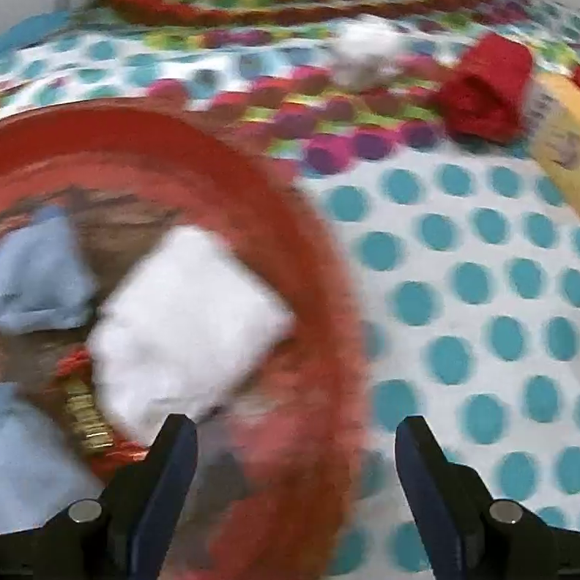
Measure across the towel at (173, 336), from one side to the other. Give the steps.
Actual size ≈ 6.3 cm
Edges: (120, 283), (230, 392)
Size in pixels = √((230 - 120)² + (392 - 283)²) = 155 px
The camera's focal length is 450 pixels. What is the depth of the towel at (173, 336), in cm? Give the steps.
Distance from the camera = focal length × actual size / size in pixels = 450 × 6.3 / 155 = 18.3 cm
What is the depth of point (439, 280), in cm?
22.2
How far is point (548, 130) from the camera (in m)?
0.233
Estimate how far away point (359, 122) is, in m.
0.266
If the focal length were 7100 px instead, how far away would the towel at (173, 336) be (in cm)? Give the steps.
Distance from the camera = focal length × actual size / size in pixels = 7100 × 6.3 / 155 = 288.6 cm
